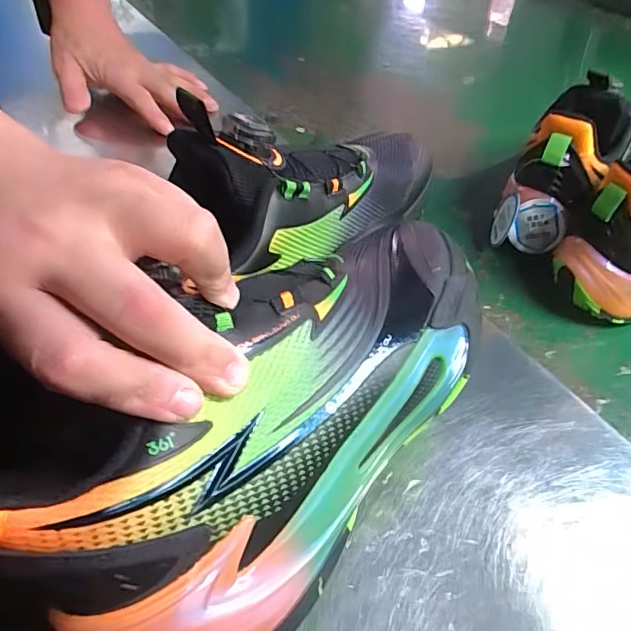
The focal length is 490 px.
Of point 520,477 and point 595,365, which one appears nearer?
point 520,477

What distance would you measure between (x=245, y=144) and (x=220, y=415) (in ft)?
0.499

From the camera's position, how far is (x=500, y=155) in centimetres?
55.8

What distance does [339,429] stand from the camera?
0.201m

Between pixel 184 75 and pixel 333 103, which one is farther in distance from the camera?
pixel 333 103

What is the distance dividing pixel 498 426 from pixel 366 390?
132 millimetres

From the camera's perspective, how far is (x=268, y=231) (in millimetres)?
266

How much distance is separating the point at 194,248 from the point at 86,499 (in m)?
0.085

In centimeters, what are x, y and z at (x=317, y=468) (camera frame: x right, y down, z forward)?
(0.2, 6.1, 19.5)

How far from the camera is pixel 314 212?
292 mm

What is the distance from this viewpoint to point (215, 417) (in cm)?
18.3

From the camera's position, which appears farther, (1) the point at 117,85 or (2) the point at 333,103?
(2) the point at 333,103

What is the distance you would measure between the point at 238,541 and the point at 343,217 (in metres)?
0.204

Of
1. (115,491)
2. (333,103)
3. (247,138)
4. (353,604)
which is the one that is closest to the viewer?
(115,491)

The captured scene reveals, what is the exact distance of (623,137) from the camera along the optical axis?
0.397 m

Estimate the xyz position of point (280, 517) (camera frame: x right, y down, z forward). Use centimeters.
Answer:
(-1.2, 7.6, 18.5)

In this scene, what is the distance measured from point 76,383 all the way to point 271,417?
6.9cm

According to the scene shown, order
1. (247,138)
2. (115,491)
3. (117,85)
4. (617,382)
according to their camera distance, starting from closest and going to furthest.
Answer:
(115,491) < (247,138) < (617,382) < (117,85)

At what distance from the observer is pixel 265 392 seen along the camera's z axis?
0.639ft

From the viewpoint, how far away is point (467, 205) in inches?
20.45

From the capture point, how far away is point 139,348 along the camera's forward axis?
16.3cm

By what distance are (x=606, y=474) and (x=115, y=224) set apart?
0.944 feet

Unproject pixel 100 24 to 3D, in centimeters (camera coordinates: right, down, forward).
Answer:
(-21.2, -29.1, 54.7)
